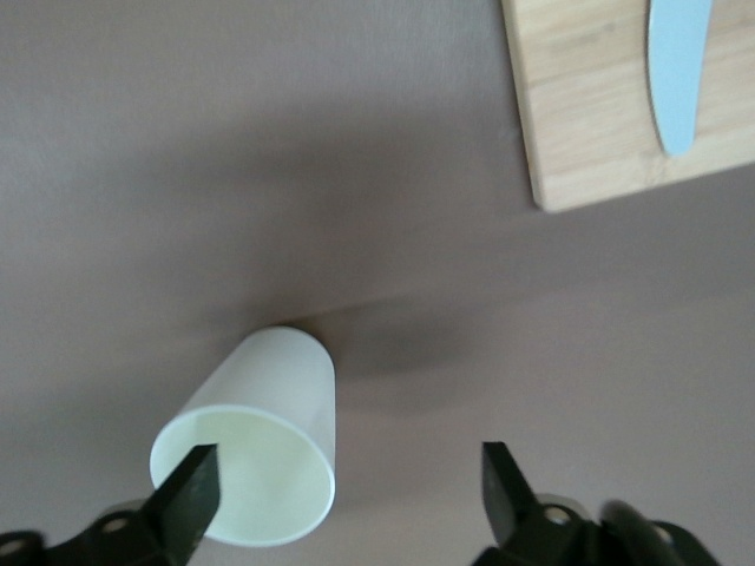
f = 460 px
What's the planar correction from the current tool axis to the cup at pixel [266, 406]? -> left: 3.4 cm, up: 1.1 cm
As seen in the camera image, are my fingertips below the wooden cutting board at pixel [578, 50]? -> yes
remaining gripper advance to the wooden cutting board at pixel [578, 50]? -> 3.4 cm
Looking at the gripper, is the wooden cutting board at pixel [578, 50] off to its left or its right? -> right
